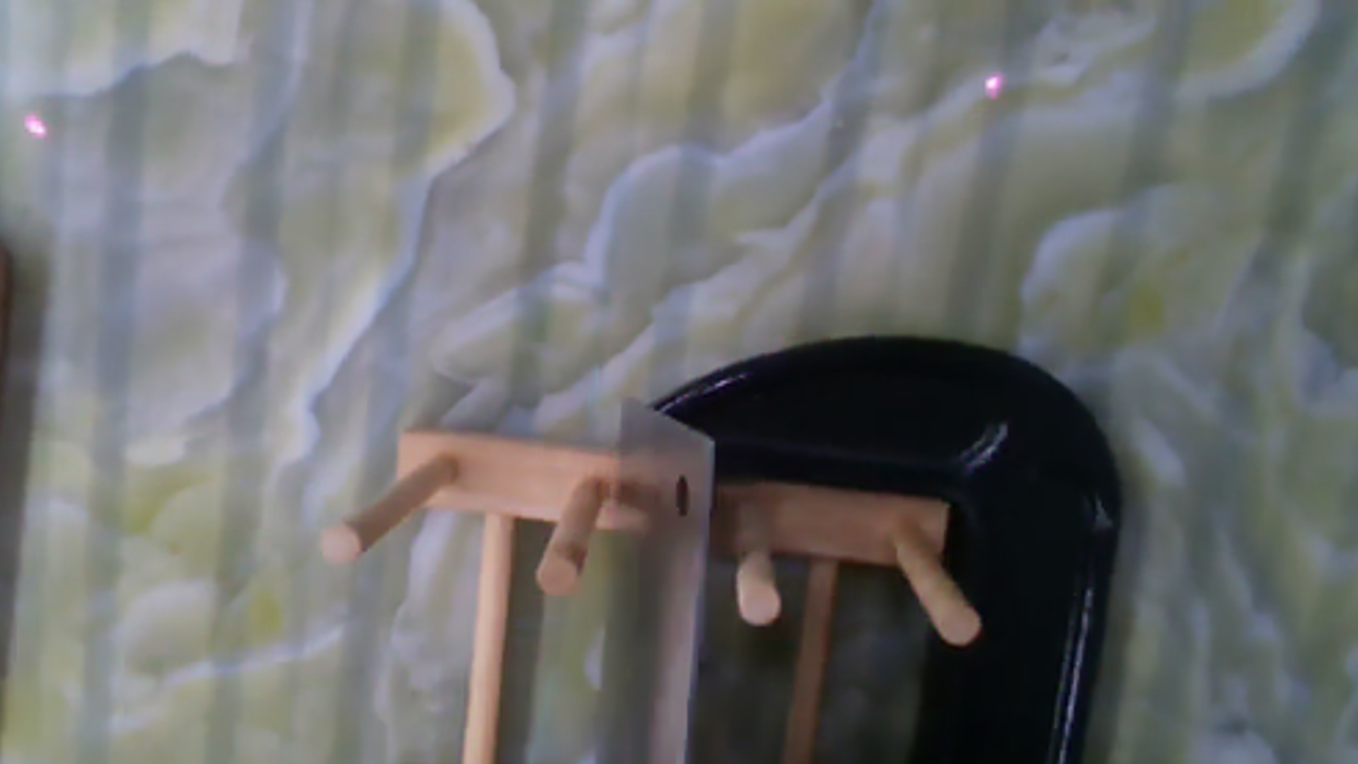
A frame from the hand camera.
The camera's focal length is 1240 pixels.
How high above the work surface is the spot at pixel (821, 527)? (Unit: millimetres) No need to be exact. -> 16 mm.
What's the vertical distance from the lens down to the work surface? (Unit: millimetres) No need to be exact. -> 353 mm.
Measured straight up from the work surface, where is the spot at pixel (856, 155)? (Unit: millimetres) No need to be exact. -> 0 mm.
